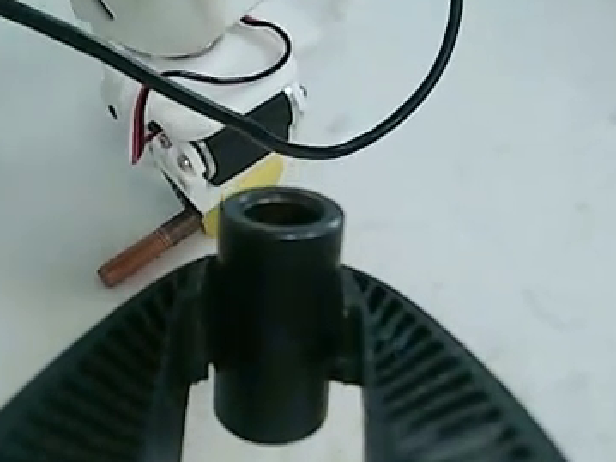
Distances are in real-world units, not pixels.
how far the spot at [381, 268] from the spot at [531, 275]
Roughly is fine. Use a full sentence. A string stretched from the spot at [381, 268] to the spot at [531, 275] would measure 6 cm.
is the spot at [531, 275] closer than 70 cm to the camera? Yes
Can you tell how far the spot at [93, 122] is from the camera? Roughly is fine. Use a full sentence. Relative to the camera, the spot at [93, 122] sits at a depth of 36 cm.
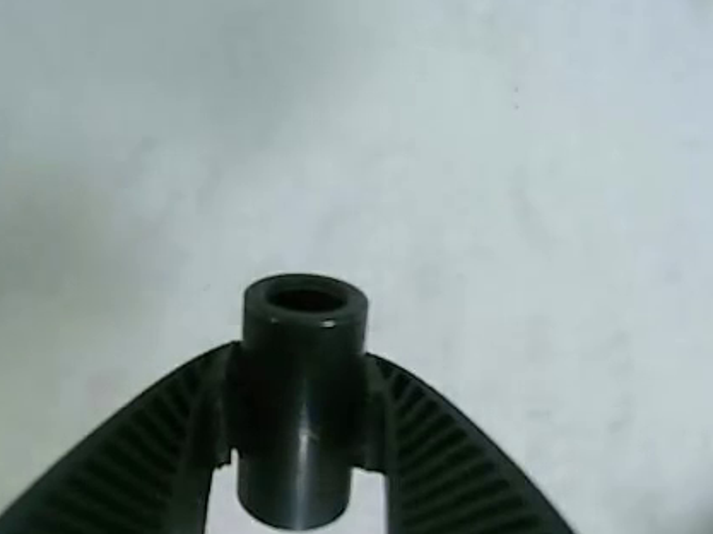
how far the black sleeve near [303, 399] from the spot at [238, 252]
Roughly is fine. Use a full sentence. A string stretched from the black sleeve near [303, 399] to the spot at [238, 252] would measure 7 cm.
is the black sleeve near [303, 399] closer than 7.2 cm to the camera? No
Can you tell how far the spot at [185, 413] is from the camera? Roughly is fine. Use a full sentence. Relative to the camera, the spot at [185, 413] sits at a depth of 11 cm.
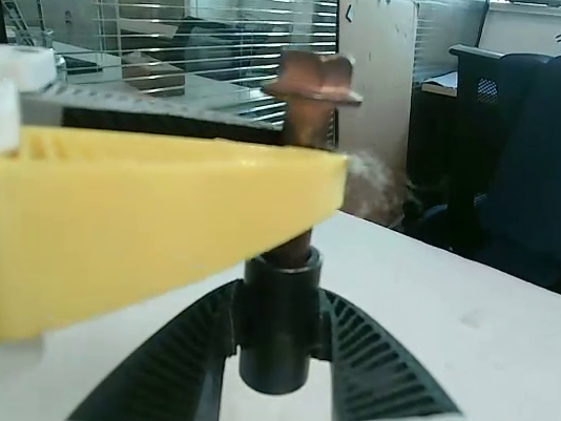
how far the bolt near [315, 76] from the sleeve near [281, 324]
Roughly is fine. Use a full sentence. A string stretched from the bolt near [315, 76] to the sleeve near [281, 324] would measure 6 cm.
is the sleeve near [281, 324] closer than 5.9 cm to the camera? No
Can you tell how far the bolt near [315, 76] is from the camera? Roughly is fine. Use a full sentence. Relative to the camera, the bolt near [315, 76] sits at a depth of 12 cm.
